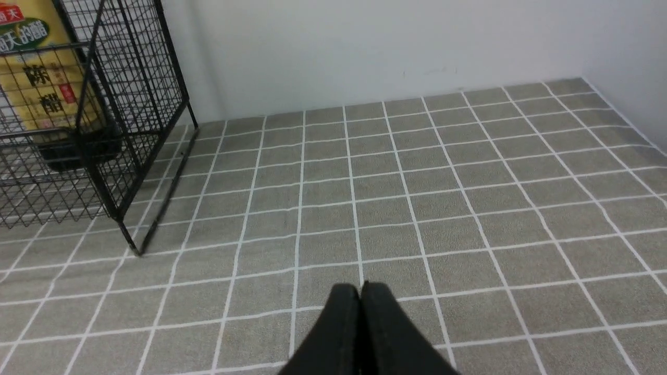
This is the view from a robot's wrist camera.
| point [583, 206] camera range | 397 mm. |
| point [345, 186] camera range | 448 mm. |
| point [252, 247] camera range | 394 mm. |
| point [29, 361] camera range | 324 mm. |
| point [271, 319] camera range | 332 mm. |
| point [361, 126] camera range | 536 mm. |
